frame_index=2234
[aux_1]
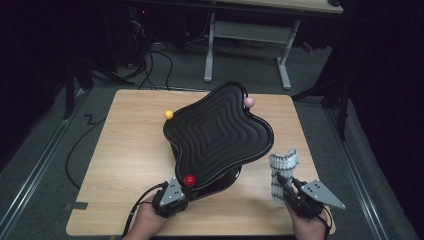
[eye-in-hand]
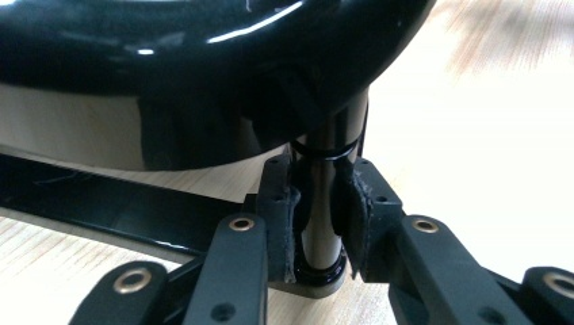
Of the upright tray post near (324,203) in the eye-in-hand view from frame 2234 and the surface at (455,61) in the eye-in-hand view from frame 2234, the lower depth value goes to the upright tray post near (324,203) in the eye-in-hand view from frame 2234.
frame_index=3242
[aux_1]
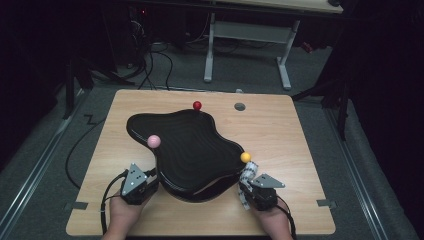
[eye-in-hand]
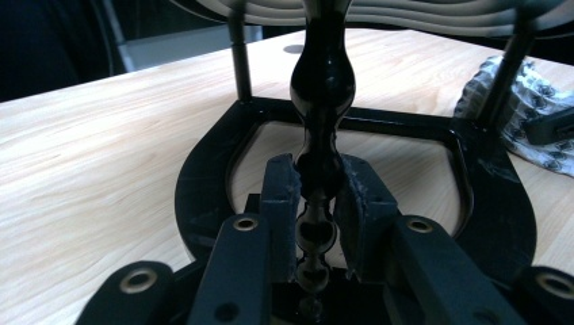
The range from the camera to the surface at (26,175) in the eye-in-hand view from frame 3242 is 25.8 cm.
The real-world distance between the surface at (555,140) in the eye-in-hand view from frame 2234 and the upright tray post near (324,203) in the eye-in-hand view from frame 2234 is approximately 16.3 cm.
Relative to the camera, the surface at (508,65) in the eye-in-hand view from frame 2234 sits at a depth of 21.3 cm.
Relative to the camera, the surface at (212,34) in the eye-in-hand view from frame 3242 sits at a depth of 168.9 cm.
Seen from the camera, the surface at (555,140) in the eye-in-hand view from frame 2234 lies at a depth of 16.2 cm.
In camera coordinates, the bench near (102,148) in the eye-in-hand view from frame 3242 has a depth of 28.9 cm.
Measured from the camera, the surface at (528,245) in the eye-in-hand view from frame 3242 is 17.0 cm away.
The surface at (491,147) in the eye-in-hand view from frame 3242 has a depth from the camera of 25.1 cm.
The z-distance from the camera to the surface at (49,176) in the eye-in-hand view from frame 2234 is 13.7 cm.
